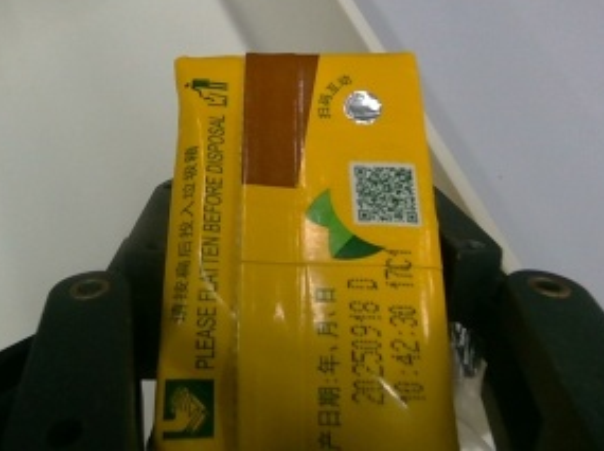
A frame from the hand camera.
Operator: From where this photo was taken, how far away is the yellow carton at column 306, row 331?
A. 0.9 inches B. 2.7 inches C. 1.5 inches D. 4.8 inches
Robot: B.
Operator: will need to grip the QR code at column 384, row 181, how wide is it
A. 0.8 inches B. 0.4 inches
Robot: B.
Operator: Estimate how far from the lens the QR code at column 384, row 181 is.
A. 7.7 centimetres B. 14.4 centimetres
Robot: A.
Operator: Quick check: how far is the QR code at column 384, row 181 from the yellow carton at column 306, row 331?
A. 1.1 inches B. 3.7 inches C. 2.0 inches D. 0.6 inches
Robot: A.
